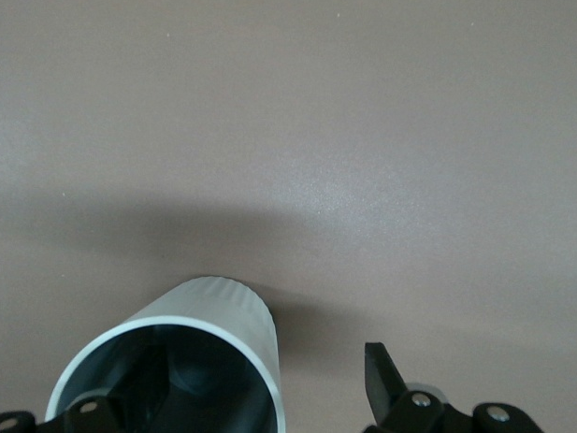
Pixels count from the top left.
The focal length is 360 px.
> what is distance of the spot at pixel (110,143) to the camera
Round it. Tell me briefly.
21 cm.
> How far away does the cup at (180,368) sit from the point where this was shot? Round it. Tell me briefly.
Looks like 20 cm.
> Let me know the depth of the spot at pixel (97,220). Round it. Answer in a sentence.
That's 21 cm.
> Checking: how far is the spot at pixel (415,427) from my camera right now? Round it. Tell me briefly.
9 cm.
